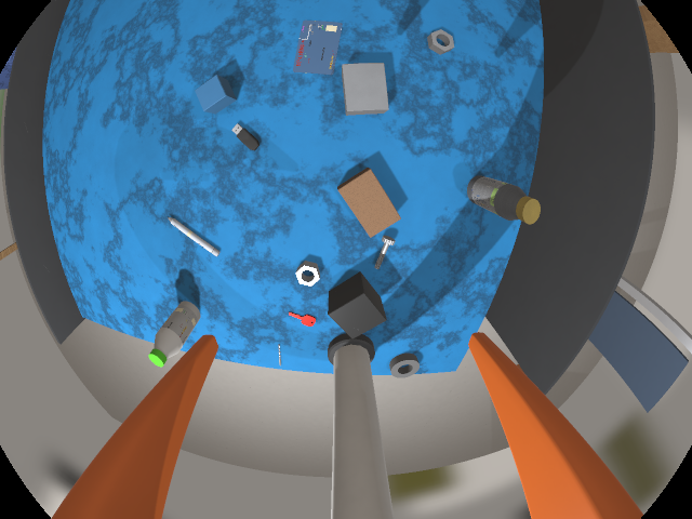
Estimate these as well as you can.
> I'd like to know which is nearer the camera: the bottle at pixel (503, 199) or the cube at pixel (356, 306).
Going with the bottle.
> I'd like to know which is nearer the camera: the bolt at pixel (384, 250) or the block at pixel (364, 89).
Going with the block.
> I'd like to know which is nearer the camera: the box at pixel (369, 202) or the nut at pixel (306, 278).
Going with the box.
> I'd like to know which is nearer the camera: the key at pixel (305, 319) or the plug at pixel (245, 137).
Going with the plug.
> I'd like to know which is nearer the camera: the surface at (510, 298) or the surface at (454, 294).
Going with the surface at (454, 294).
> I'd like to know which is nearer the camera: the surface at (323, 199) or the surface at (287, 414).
Going with the surface at (323, 199).
